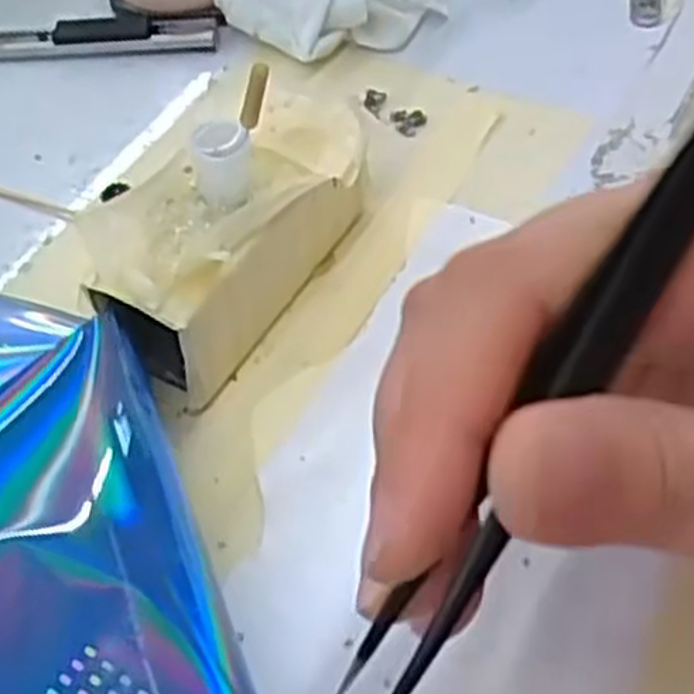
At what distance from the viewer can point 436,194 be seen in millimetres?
282

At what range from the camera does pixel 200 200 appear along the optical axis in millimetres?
237

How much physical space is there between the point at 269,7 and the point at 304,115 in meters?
0.08

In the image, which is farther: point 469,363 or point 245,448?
point 245,448

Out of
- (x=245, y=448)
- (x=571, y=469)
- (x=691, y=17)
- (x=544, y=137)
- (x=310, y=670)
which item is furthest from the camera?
(x=691, y=17)

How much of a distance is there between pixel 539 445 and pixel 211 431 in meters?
0.12

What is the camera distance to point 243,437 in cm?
23.7

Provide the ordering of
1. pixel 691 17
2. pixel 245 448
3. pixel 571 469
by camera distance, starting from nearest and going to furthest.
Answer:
pixel 571 469, pixel 245 448, pixel 691 17

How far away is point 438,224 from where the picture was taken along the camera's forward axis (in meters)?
0.28

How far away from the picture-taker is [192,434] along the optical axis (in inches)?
9.42

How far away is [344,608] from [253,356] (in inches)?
2.71

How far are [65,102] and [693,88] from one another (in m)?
0.19

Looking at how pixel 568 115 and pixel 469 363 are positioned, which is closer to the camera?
pixel 469 363

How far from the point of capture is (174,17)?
333 millimetres

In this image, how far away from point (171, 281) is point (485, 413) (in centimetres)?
9.9

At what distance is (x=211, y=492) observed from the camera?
9.01 inches

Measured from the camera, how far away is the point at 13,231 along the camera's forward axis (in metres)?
0.28

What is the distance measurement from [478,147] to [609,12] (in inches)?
3.04

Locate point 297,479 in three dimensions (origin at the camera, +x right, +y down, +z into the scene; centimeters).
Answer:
(-1.1, 2.9, 22.8)

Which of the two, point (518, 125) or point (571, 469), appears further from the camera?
point (518, 125)

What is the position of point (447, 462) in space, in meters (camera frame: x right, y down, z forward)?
(0.014, 0.016, 0.143)

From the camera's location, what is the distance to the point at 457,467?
0.14 metres

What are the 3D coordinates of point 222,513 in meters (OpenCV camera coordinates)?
(-0.027, 0.036, 0.225)
